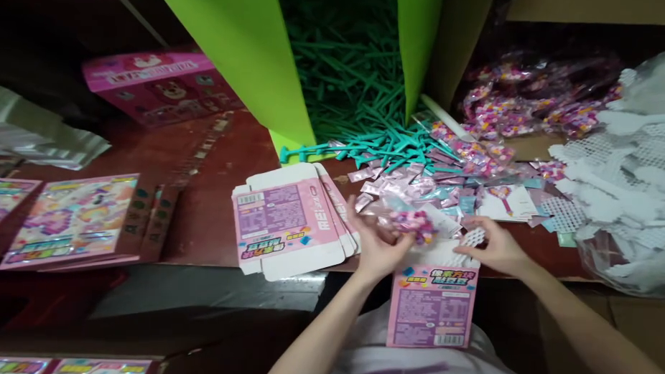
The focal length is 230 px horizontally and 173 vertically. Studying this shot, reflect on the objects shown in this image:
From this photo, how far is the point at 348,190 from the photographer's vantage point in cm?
49.0

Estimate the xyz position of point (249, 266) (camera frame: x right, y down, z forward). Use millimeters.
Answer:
(-132, 177, 419)

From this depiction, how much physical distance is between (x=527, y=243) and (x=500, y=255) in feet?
0.557

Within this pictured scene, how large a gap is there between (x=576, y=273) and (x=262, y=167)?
678mm

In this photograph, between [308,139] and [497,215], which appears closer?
[497,215]

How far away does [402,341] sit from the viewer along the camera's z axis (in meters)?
0.316

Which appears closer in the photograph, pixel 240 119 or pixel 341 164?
pixel 341 164

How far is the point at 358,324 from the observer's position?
1.285 ft

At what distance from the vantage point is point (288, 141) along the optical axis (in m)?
0.576

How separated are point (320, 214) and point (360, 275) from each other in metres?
0.189

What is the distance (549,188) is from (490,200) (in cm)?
16.4

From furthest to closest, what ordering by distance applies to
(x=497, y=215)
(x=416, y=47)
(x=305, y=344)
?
(x=416, y=47) → (x=497, y=215) → (x=305, y=344)

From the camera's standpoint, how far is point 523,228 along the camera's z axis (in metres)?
0.357

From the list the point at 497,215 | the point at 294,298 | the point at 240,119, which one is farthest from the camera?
the point at 294,298

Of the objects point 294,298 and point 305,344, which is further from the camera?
point 294,298

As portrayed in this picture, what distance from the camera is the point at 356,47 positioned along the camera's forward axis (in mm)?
536

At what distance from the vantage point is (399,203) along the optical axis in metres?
0.427

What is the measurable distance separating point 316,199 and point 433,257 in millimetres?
261

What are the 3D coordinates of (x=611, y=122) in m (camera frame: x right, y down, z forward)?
(0.538, -0.176, 0.332)

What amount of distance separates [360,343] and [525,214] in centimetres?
42.9

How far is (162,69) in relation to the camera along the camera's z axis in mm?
601

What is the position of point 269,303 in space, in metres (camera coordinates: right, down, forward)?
(-0.258, 0.649, 1.022)

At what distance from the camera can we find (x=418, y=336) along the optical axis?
0.312m
